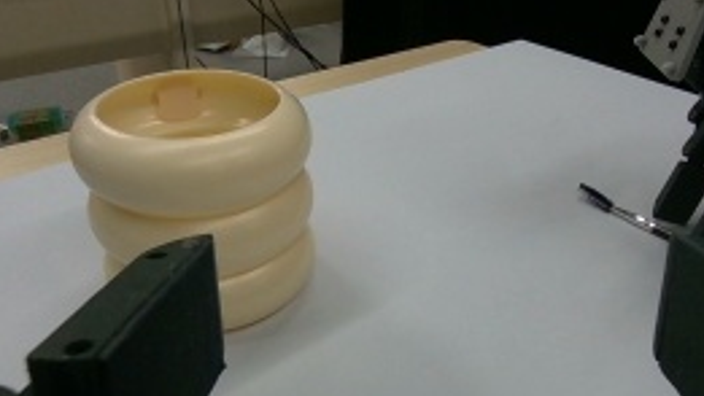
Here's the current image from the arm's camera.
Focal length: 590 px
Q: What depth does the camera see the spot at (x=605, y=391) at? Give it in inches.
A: 9.8
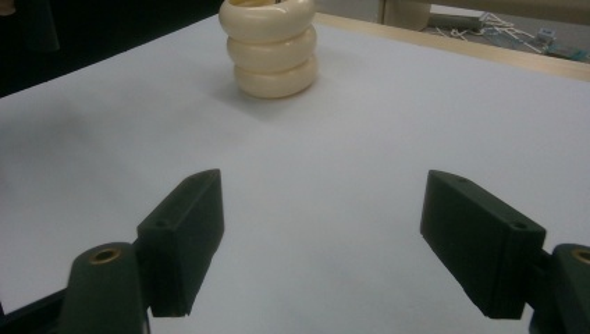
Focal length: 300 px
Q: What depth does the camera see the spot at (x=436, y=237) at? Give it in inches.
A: 3.7
